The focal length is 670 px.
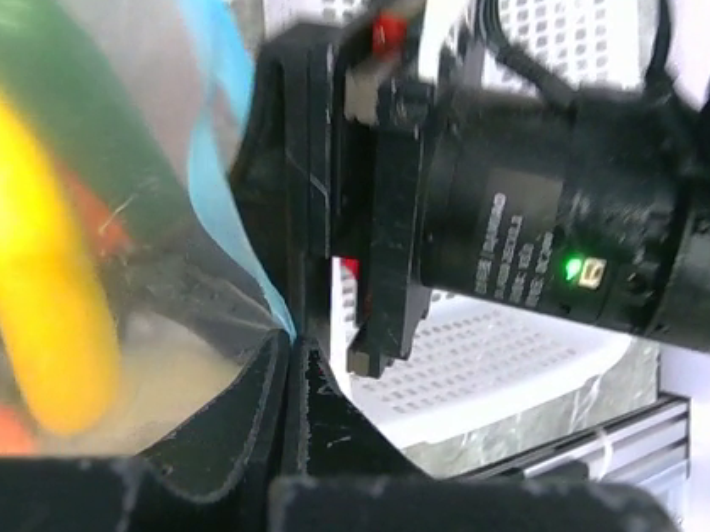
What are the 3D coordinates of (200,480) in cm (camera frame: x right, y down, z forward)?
(-1.6, 2.3, 7.0)

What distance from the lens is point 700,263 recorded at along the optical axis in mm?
147

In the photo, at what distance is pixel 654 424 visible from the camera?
0.715m

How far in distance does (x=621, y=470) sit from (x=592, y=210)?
0.613m

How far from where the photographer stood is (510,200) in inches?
6.20

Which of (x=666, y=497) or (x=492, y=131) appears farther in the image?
(x=666, y=497)

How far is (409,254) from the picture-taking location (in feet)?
0.518

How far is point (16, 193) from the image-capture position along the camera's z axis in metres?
0.234

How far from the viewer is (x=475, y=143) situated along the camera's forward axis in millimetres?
159

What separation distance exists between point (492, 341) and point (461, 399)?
9.5cm

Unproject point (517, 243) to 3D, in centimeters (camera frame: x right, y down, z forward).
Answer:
(3.9, -0.5, 16.0)

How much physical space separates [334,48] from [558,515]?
0.114 metres

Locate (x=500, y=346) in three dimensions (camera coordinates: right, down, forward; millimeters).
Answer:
(102, 57, 473)

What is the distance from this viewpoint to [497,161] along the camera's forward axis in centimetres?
15.8

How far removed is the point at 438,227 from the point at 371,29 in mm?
49

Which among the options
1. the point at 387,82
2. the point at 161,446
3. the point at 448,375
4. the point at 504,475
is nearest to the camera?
the point at 161,446

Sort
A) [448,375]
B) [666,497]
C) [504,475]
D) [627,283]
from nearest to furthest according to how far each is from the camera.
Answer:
1. [627,283]
2. [448,375]
3. [504,475]
4. [666,497]

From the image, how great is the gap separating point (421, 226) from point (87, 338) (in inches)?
6.14

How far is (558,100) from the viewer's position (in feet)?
0.540

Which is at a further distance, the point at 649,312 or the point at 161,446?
the point at 649,312

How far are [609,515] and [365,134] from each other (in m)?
0.132

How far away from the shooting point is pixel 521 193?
157 mm
